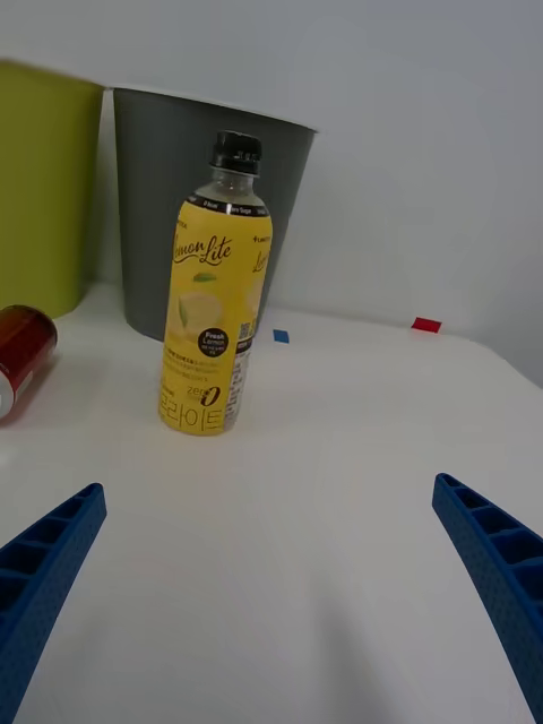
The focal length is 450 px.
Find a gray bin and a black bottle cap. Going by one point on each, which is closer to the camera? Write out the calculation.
Gray bin: pixel (158, 152), depth ~ 37.4 cm
Black bottle cap: pixel (229, 149), depth ~ 26.2 cm
Compare the depths: 26.2 < 37.4
Answer: black bottle cap
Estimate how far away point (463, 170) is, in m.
0.568
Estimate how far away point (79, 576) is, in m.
0.218
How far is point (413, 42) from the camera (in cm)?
49.5
